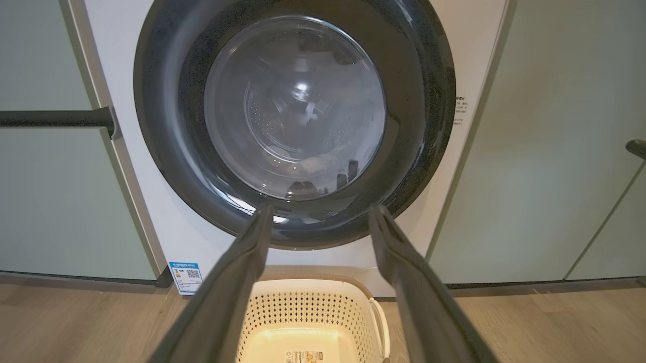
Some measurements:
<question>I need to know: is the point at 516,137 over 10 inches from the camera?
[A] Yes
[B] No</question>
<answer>[A]</answer>
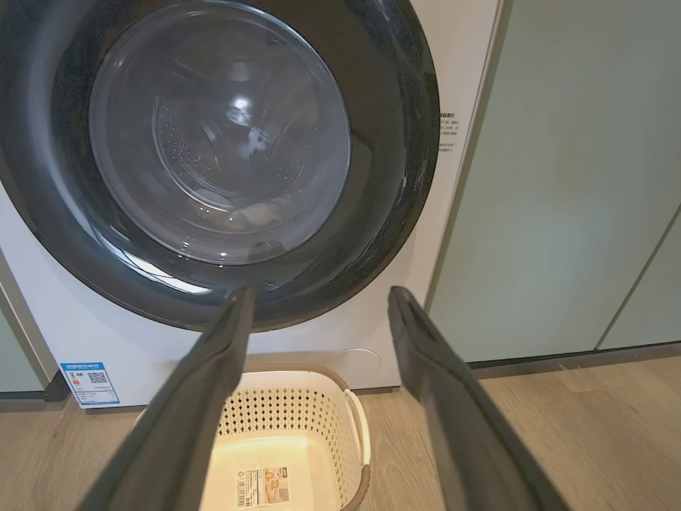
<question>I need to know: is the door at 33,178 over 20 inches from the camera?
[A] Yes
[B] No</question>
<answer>[B]</answer>
